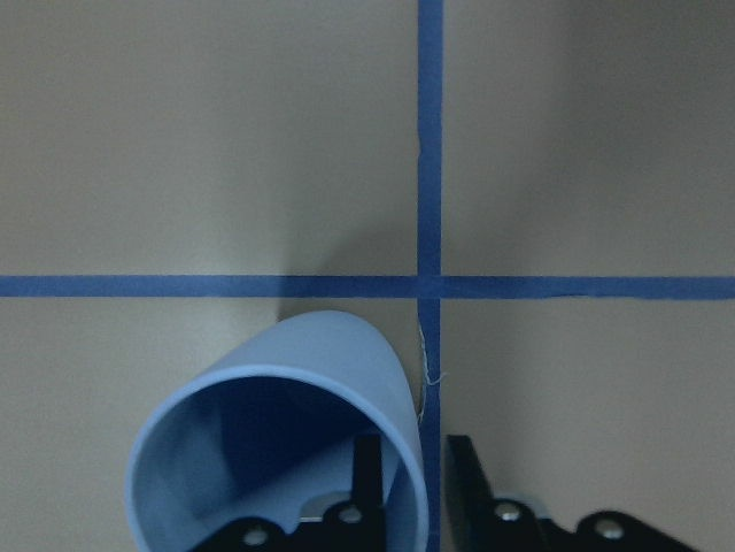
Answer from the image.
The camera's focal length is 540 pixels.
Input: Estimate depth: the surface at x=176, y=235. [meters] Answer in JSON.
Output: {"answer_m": 0.245}
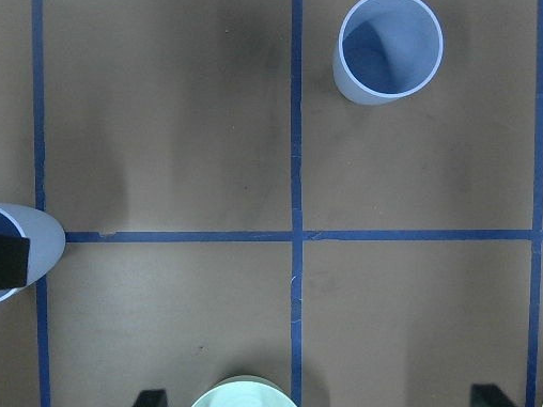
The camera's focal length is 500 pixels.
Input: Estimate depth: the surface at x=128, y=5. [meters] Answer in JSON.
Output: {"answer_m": 0.467}
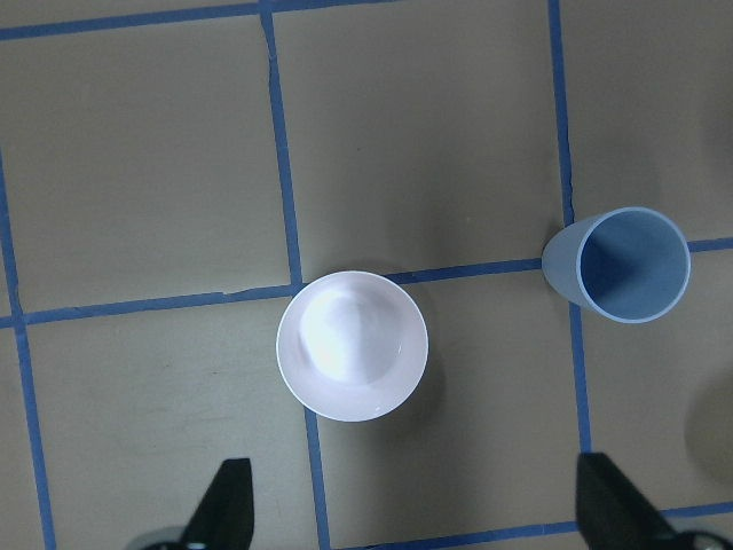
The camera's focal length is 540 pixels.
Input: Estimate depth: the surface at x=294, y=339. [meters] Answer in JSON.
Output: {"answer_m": 0.444}
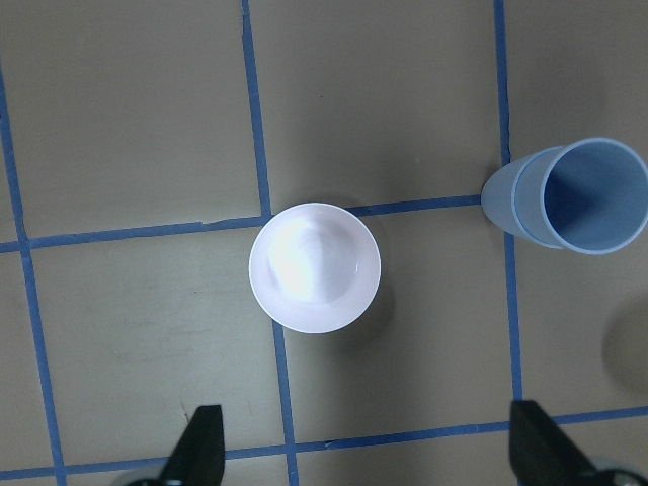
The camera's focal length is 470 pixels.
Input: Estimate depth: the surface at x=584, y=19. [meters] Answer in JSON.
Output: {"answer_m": 0.442}
